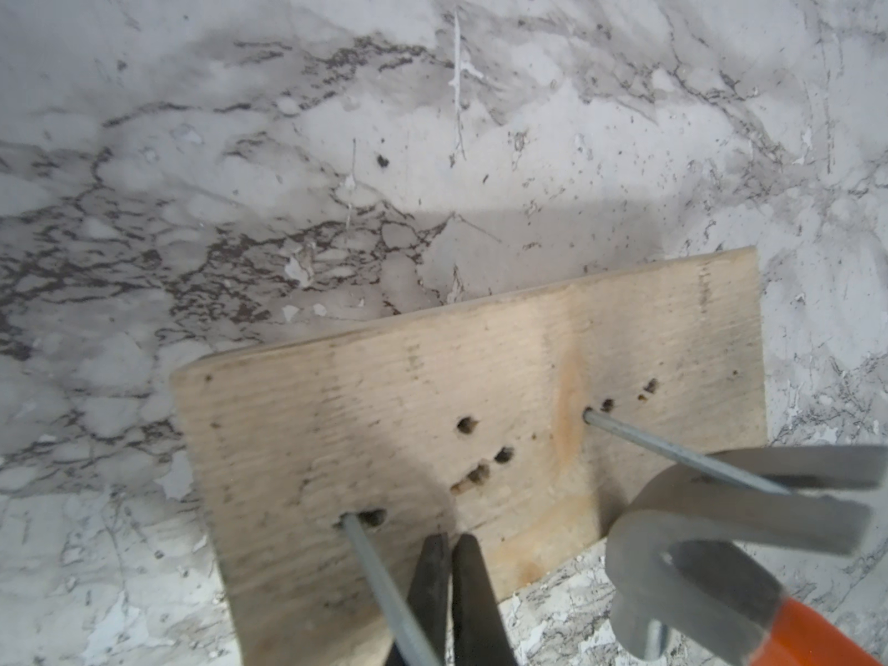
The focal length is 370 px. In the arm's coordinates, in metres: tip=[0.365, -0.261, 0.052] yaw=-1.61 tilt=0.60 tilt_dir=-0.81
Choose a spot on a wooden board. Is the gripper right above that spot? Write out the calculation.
Wooden board: at (321, 424)
Spot straight below the gripper: (391, 487)
Gap right in the image ≈ -0.029 m
Gap up in the image ≈ 0.035 m
Image right, in the arm's axes = (cos(yaw), sin(yaw)) = (cos(-1.61), sin(-1.61)) = (-0.039, -0.999)
Image up, in the arm's axes = (-sin(yaw), cos(yaw)) = (0.999, -0.039)
Move = gap right × image right + gap up × image up = -0.029 × (-0.039, -0.999) + 0.035 × (0.999, -0.039) = (0.036, 0.028) m
New position = tip + move = (0.365, -0.261) + (0.036, 0.028) = (0.401, -0.233) m
Length of the move = √(0.036² + 0.028²) = 0.046 m
Lined up (within 0.02 m)? 0.046 ≥ 0.02, so no
